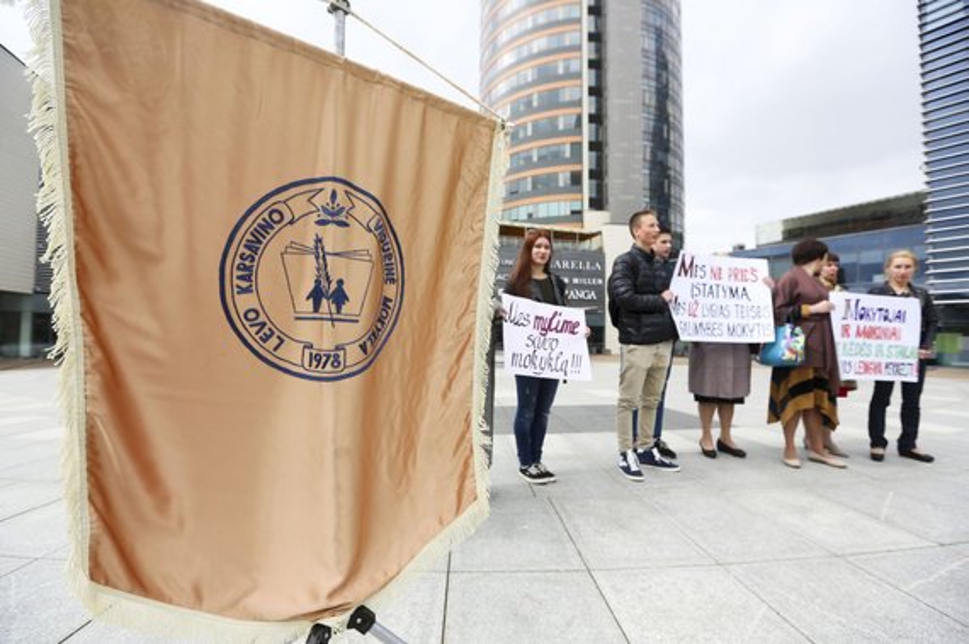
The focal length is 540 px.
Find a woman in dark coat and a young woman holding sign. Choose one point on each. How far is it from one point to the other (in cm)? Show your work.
Woman in dark coat: at (818, 357), depth ≈ 382.2 cm
Young woman holding sign: at (529, 386), depth ≈ 343.4 cm
Gap across the image ≈ 208.2 cm
Depth gap = 382.2 - 343.4 = 38.8 cm
Straight-line distance = √(gap across the image² + depth gap²) = √(208.2² + 38.8²) = 211.8 cm
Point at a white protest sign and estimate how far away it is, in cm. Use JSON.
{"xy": [721, 299], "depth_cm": 387.8}
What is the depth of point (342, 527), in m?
1.74
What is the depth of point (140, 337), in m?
1.59
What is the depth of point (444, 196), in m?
2.01
